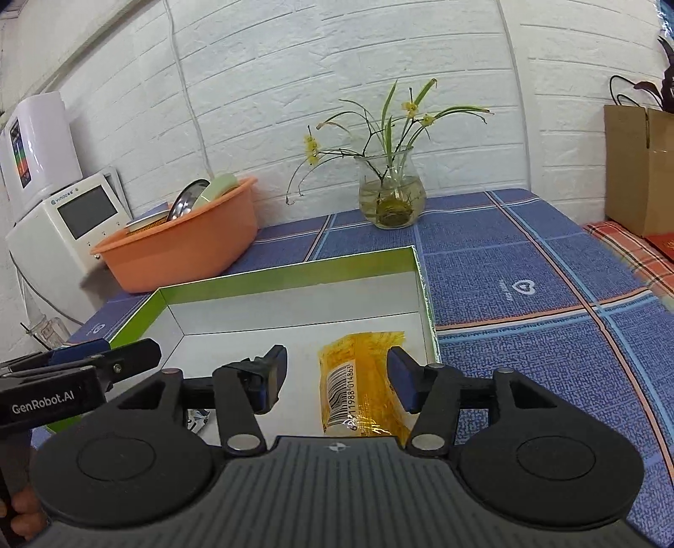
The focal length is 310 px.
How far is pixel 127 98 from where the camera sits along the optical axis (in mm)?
559

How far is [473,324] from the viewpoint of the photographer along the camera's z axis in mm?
256

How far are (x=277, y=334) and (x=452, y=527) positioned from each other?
0.287 meters

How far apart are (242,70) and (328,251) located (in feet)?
1.374

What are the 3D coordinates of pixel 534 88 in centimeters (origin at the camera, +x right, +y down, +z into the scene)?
(37.7, -35.7, 43.8)

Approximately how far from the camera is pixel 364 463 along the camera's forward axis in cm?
5.1

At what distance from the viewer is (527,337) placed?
0.222m

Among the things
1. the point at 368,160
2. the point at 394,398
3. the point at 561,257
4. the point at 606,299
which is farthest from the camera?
the point at 368,160

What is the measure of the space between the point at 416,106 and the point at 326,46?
242 mm

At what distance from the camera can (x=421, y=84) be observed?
1.607ft

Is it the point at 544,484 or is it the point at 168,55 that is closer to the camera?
the point at 544,484

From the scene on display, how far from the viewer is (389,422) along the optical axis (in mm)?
153

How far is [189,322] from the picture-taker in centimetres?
33.0

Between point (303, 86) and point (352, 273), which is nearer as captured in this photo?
point (352, 273)

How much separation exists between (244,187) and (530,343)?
1.544 ft

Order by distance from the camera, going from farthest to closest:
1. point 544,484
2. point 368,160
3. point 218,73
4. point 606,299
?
point 218,73 → point 368,160 → point 606,299 → point 544,484

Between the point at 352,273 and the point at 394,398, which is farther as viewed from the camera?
the point at 352,273

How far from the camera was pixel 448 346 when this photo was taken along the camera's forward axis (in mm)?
242

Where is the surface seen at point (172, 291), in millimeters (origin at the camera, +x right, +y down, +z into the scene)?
(-181, 20, 310)

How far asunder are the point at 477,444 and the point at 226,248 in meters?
0.490

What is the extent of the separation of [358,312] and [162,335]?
0.708ft

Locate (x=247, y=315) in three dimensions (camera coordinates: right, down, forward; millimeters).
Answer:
(-94, 44, 315)

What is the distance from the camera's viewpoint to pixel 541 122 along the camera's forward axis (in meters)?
0.470
